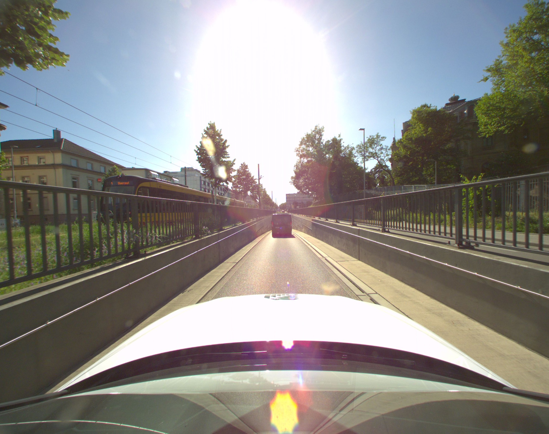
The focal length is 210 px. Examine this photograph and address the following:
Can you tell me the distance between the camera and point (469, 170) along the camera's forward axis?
38093 millimetres

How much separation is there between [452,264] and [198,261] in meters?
5.29

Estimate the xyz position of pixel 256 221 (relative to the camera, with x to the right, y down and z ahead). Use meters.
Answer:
(-1.97, 0.47, 18.62)

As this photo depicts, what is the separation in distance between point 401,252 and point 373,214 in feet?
6.74

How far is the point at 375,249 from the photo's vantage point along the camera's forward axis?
5928 mm

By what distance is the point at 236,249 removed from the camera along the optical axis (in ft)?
32.4

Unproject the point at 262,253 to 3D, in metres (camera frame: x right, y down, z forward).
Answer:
(-0.73, 1.68, 9.35)

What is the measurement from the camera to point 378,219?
6155 millimetres

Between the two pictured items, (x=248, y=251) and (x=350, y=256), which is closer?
(x=350, y=256)

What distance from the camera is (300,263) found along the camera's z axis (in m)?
7.05

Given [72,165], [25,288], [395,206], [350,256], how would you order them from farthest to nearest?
[72,165] → [350,256] → [395,206] → [25,288]

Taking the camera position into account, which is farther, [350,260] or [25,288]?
[350,260]

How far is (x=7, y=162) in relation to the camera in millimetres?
12812

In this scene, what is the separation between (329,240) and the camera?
11535 millimetres

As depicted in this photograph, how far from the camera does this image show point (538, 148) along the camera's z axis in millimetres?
35791

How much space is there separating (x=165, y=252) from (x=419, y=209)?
203 inches

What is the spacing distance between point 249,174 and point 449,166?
28.0m

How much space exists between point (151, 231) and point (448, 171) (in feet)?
145

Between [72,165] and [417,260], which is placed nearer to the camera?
[417,260]

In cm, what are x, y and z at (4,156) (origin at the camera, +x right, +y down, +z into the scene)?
(-1691, -362, 1267)

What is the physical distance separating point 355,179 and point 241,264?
6324cm

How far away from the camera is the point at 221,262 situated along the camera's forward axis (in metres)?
7.06

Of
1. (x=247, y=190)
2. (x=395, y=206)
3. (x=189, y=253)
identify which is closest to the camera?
(x=189, y=253)
